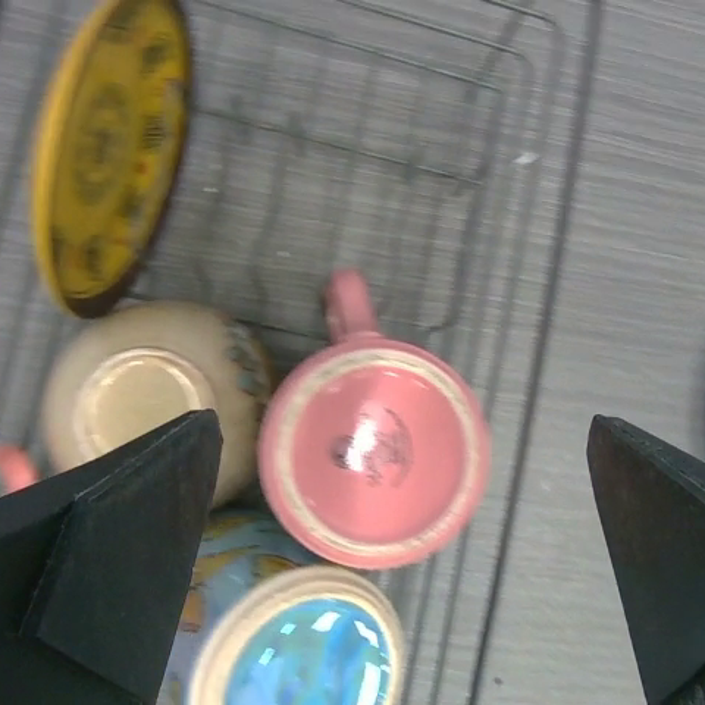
If detections are sorted by top-left-origin y in descending order, which comes first, the blue mug at (297,657) or the upturned pink mug at (375,456)?
A. the upturned pink mug
B. the blue mug
Answer: B
Hit the upturned white bowl at (147,400) from its left side, as seen in the image: would it move toward the picture's middle?
A. yes
B. no
Answer: A
